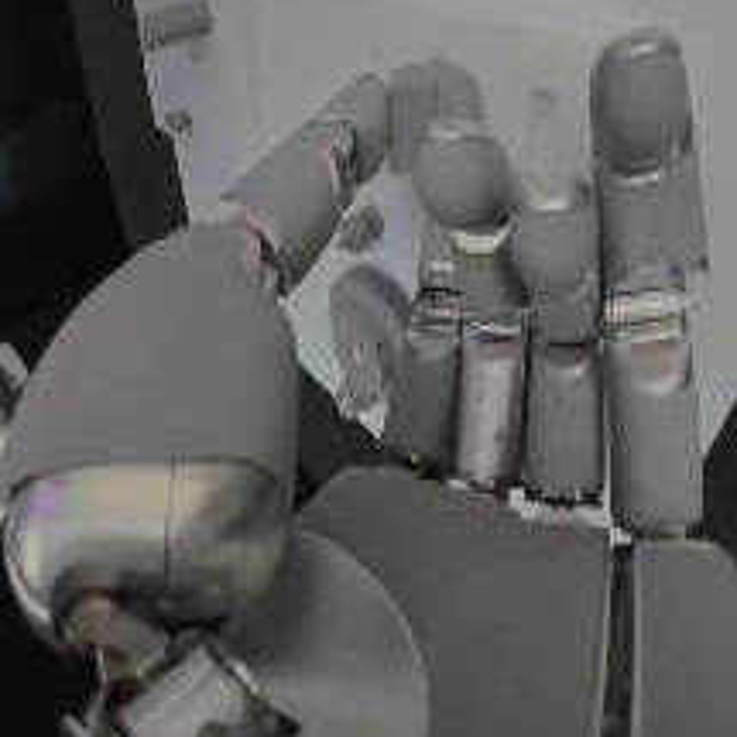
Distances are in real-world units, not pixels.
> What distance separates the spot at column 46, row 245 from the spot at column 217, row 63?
113.2 centimeters
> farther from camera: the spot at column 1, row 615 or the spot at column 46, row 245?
the spot at column 46, row 245
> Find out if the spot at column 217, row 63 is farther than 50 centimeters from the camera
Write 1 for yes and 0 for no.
0
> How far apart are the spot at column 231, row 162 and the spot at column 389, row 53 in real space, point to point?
14.5 centimeters
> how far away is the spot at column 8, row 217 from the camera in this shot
96.0 centimeters
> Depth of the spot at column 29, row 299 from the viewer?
103.8 centimeters
